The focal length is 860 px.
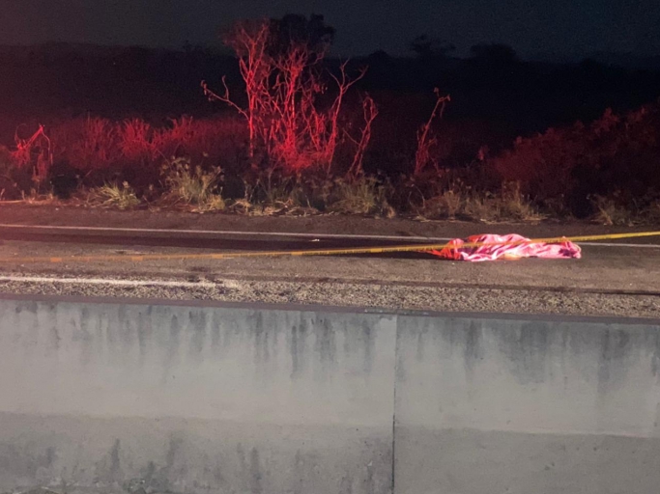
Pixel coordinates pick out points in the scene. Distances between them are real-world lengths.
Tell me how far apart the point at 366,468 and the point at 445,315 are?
82 centimetres

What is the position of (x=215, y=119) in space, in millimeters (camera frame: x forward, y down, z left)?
(26268, -3904, 3477)

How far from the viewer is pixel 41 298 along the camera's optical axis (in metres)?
4.11

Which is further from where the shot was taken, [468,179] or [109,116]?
[109,116]

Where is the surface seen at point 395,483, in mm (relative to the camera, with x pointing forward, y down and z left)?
(4066, 1120, -310)

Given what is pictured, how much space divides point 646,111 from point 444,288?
11894mm

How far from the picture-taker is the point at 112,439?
4.16 metres

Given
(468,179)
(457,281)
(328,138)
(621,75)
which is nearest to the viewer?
(457,281)

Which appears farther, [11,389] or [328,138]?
[328,138]

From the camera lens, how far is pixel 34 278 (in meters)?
8.41

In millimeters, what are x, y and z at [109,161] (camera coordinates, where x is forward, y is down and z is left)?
(18565, -1843, 4748)

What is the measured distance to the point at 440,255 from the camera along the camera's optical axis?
10062mm

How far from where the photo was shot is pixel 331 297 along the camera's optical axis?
778cm

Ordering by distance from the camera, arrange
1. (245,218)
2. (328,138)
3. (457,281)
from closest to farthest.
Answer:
1. (457,281)
2. (245,218)
3. (328,138)

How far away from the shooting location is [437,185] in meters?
15.9

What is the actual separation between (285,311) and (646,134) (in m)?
15.1

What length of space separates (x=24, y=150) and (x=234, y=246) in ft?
30.6

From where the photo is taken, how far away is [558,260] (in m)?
9.94

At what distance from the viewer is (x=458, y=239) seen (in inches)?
412

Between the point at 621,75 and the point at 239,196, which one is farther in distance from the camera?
the point at 621,75

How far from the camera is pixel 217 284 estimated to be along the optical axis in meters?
8.28

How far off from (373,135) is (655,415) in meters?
21.6

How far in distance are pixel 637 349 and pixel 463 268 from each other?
5.46 m
